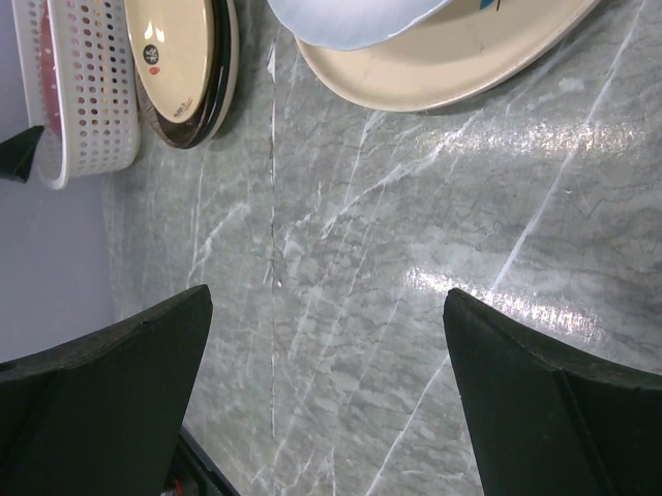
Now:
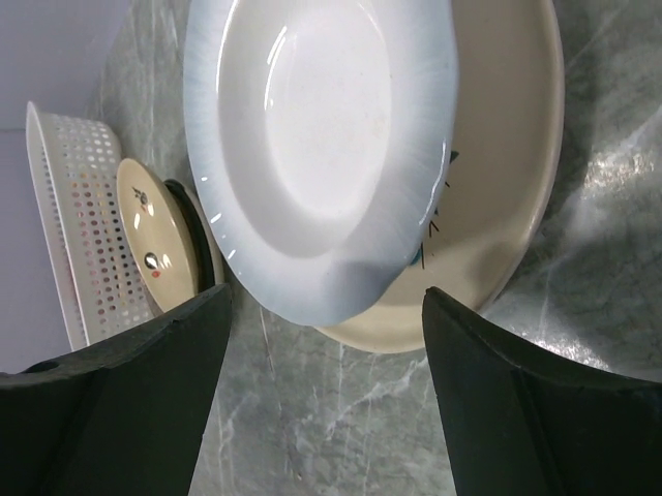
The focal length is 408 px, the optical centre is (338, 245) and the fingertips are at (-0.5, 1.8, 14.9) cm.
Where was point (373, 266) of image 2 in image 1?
out of view
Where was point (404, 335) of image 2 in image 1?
[455, 89]
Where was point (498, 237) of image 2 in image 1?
out of view
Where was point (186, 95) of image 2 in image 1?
out of view
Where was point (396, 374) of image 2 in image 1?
[423, 151]
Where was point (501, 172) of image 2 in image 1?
out of view
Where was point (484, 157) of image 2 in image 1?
out of view
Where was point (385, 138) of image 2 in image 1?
out of view
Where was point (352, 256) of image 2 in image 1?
out of view
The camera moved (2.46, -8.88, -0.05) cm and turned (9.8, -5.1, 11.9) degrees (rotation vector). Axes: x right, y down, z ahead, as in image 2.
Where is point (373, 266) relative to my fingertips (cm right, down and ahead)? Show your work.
In image 1: out of view, so can't triangulate
Estimated depth ≈ 14.1 cm
Right of the camera = (x − centre x) × depth / focal length = (373 − 338) × 14.1 / 408 = 1.2 cm
Down from the camera = (y − centre y) × depth / focal length = (266 − 245) × 14.1 / 408 = 0.7 cm
From the fingertips = (right, down, depth) − fingertips = (1.2, 0.7, 14.1) − (-0.5, 1.8, 14.9) = (1.7, -1.1, -0.8) cm
Between the fingers? maybe
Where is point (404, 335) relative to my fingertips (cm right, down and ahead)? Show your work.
In image 1: (455, 89)
Lens distortion: small
Without the rotation = (455, 89) rotated by (-9.8, 5.1, -11.9) degrees = (461, 138)
Parallax in y = 138 − 335 = -197 px
Pixels from centre = 138 − 245 = -107 px
Depth = (focal length × move down − pixels from centre × move ahead) / parallax = (408 × (-8.88) − (-107) × (-0.05)) / (-197) = (-3623.04 − 5.35) / (-197) = -3628.39 / (-197) = 18.4 cm
Right of the camera = (x − centre x) × depth / focal length = (404 − 338) × 18.4 / 408 = 3.0 cm
Down from the camera = (y − centre y) × depth / focal length = (335 − 245) × 18.4 / 408 = 4.1 cm
From the fingertips = (right, down, depth) − fingertips = (3.0, 4.1, 18.4) − (-0.5, 1.8, 14.9) = (3.5, 2.3, 3.5) cm
Between the fingers? no
